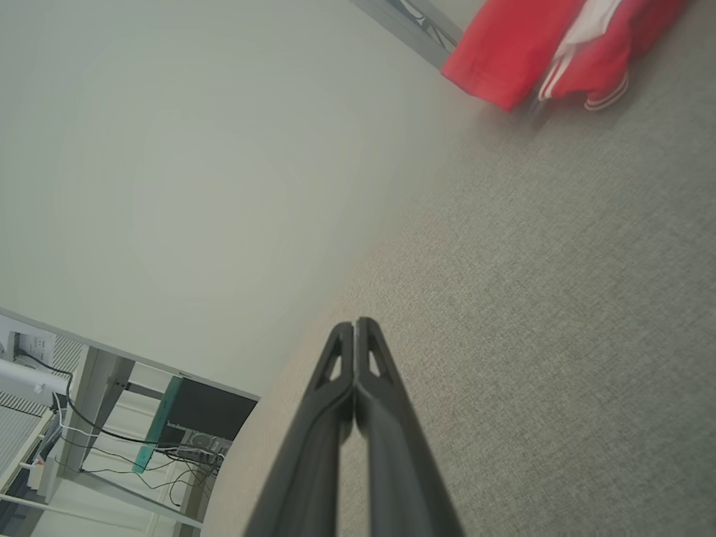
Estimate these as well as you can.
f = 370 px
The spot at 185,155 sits 74.6 centimetres from the camera.
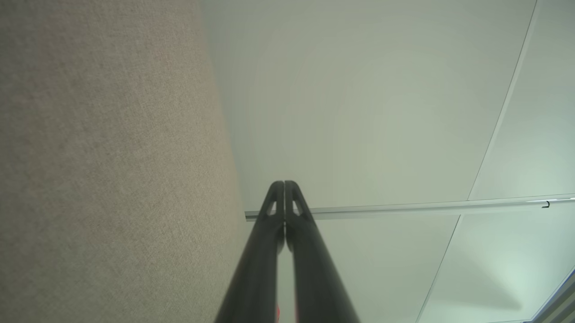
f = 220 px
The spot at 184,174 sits 26.6 centimetres from the camera.
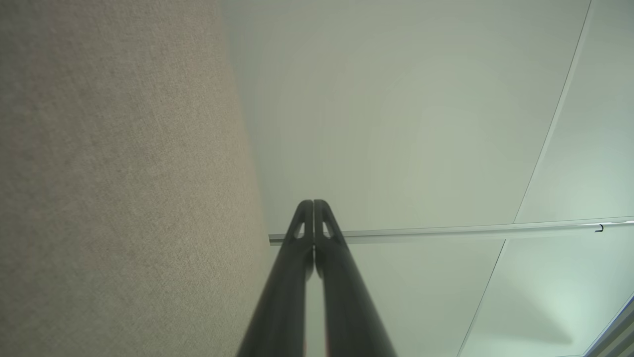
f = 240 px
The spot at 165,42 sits 21.5 centimetres from the camera.
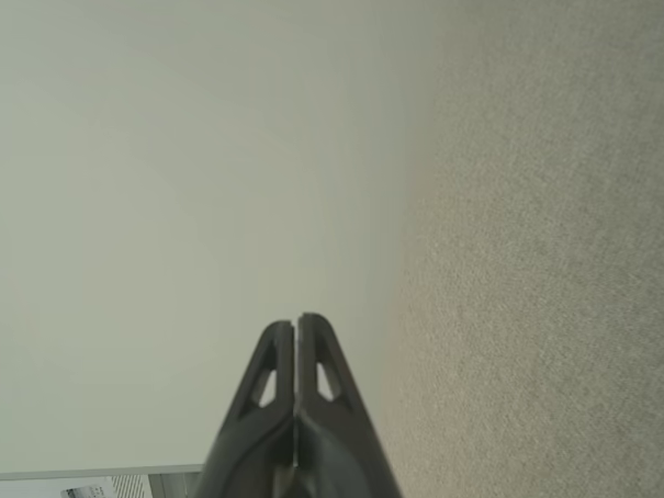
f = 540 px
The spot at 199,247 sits 84.1 centimetres from the camera.
